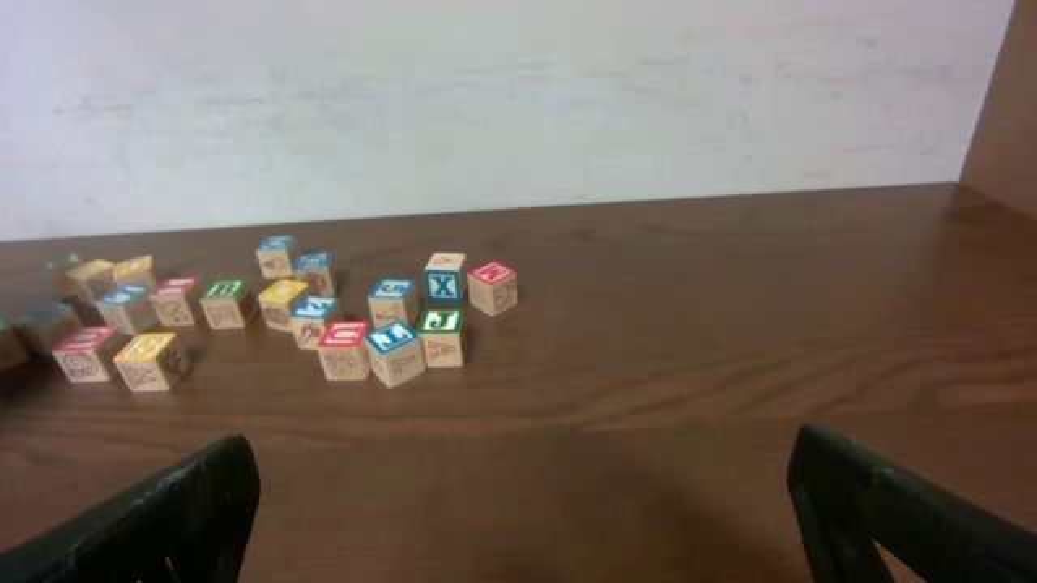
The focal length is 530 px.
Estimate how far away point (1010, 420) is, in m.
0.304
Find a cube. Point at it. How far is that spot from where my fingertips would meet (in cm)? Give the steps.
Where the fingertips would meet: at (512, 482), depth ≈ 9.5 cm
Cube: at (153, 363), depth ≈ 35.9 cm
Forward = object depth - fingertip depth = 35.9 - 9.5 = 26.4 cm
Right of the fingertips ≈ -24.8 cm
Down from the fingertips ≈ 1.6 cm
Distance = √(forward² + right² + down²) = √(26.4² + (-24.8)² + 1.6²) = 36.3 cm
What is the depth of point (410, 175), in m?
0.596
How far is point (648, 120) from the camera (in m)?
0.573
